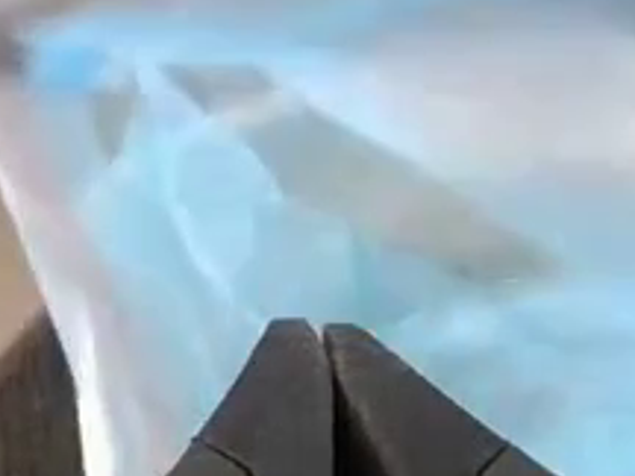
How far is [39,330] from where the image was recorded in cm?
95.5

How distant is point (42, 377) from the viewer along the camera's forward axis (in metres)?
0.900

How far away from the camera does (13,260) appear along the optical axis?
201.3 centimetres

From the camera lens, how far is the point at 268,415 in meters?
0.080

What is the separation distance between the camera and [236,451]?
73 mm
